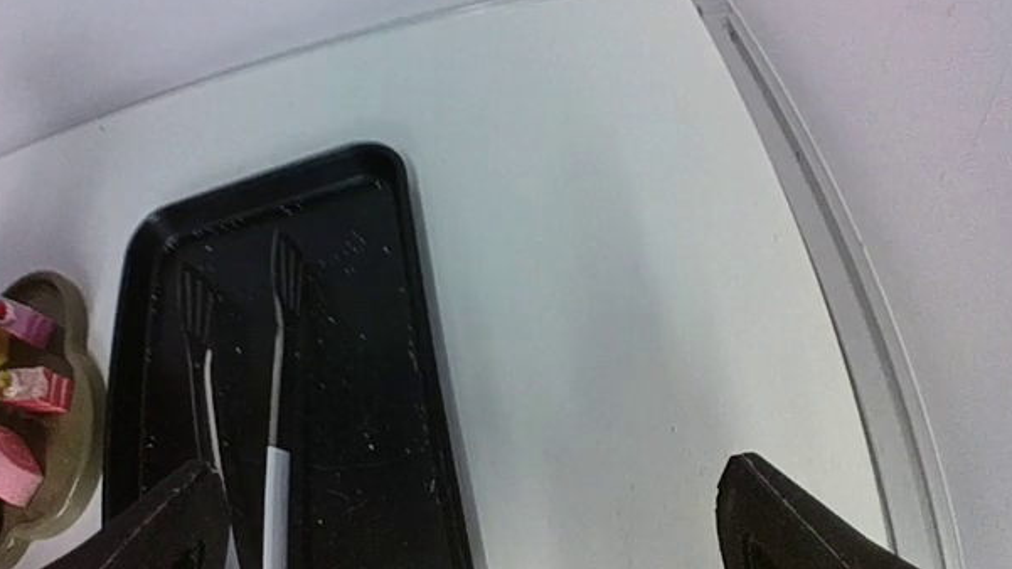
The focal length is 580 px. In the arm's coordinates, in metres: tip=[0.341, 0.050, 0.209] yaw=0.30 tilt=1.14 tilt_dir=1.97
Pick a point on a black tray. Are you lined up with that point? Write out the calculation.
Black tray: at (378, 524)
Spot straight below the gripper: (561, 558)
Gap right in the picture ~ -0.099 m
Gap up in the picture ~ 0.022 m
Picture right, in the arm's axes = (cos(yaw), sin(yaw)) = (cos(0.30), sin(0.30)) = (0.955, 0.296)
Picture up, in the arm's axes = (-sin(yaw), cos(yaw)) = (-0.296, 0.955)
Move = gap right * picture right + gap up * picture up = -0.099 * (0.955, 0.296) + 0.022 * (-0.296, 0.955) = (-0.101, -0.008) m
New position = tip + move = (0.341, 0.050) + (-0.101, -0.008) = (0.240, 0.042) m
Length of the move = sqrt((-0.101)**2 + (-0.008)**2) = 0.101 m
Lined up (within 0.02 m)? 0.101 >= 0.02, so no
